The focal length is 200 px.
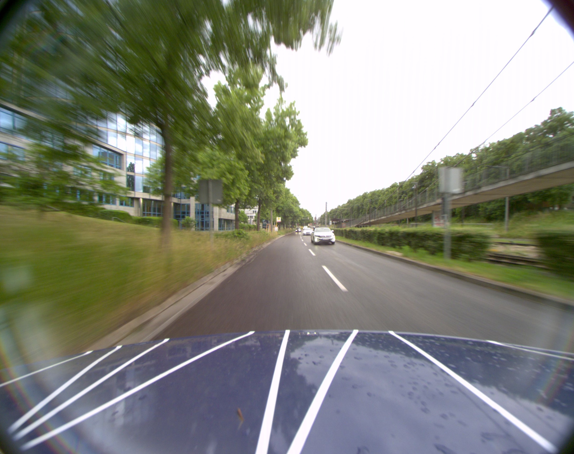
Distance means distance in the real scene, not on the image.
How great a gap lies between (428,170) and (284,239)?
52.5 metres

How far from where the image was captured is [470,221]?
4067 centimetres

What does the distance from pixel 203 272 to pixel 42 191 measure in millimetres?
10245

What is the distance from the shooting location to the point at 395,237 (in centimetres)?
1256

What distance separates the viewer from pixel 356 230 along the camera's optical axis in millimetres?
20846

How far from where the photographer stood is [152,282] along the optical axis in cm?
365

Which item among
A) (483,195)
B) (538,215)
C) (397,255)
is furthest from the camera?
(538,215)

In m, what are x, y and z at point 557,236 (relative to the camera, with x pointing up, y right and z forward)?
(-0.17, 6.63, 4.97)

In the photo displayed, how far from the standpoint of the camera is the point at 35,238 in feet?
15.3

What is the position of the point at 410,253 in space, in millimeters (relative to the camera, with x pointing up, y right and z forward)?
(-1177, 5989, 9885)

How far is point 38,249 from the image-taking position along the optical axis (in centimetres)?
446

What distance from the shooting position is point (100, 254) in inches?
163

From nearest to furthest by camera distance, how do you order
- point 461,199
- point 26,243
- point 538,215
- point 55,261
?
point 55,261 → point 26,243 → point 461,199 → point 538,215

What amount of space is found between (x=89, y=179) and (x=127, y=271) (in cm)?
1112

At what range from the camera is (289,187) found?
154 ft

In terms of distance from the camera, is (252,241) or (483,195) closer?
(252,241)

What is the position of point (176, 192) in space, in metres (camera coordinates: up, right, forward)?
(2.26, -6.91, 12.50)

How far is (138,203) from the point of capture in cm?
3953

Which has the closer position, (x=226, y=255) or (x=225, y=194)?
(x=226, y=255)

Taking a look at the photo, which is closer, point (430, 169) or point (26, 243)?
point (26, 243)

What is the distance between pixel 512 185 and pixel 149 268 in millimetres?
18598

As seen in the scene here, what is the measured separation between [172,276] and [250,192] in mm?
8458

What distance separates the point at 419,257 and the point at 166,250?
8.98 m
